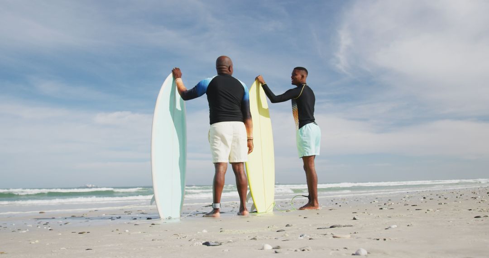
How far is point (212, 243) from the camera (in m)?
2.336
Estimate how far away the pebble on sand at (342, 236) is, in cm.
237.9
